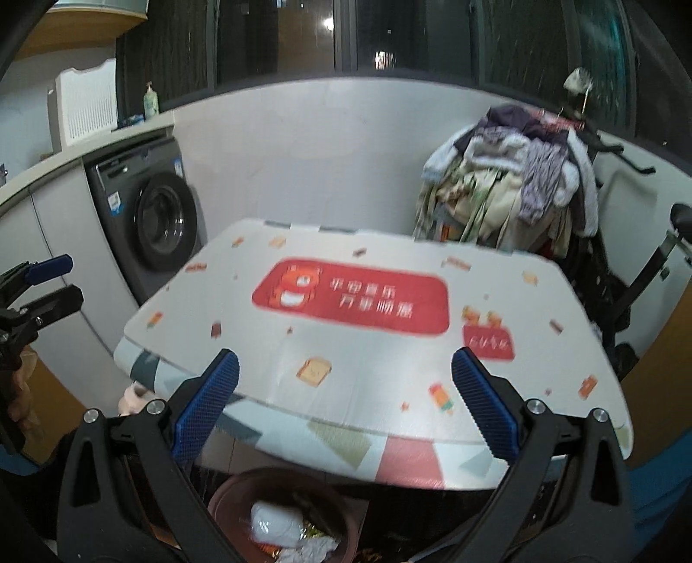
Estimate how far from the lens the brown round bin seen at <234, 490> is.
337 millimeters

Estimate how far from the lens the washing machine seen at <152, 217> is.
1020 millimeters

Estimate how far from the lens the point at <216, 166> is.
1193 millimeters

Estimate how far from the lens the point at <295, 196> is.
1315 millimeters

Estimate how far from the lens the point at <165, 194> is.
1036 millimeters

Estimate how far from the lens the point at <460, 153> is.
961 millimeters

